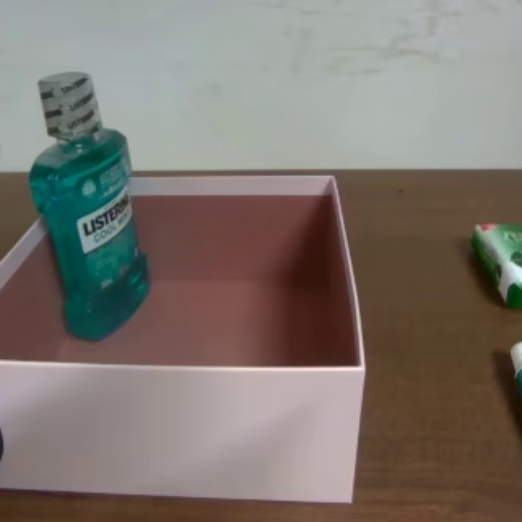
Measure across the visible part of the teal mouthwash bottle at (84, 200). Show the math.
True size: about 17.6 cm
Edges: (63, 73), (107, 335)
Apparent size = sqrt((107 - 63)^2 + (335 - 73)^2) = 266 px
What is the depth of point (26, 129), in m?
0.632
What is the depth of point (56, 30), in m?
0.573
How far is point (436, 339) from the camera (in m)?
0.363
